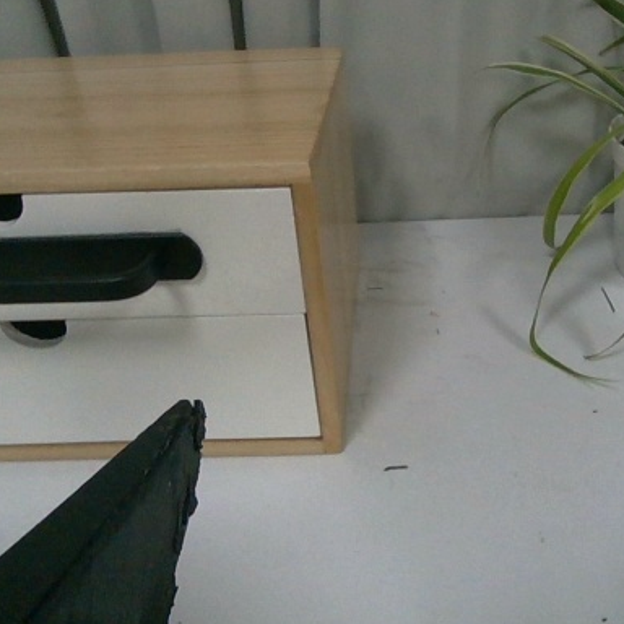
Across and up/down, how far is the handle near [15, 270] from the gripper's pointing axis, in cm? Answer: In the tool frame, pointing the fingers straight at the handle near [15, 270] calls for a shift of 19.9 cm to the left and 10.2 cm down.
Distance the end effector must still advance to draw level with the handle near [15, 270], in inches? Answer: The approach depth from the fingertips to the handle near [15, 270] is about 8.1 in.
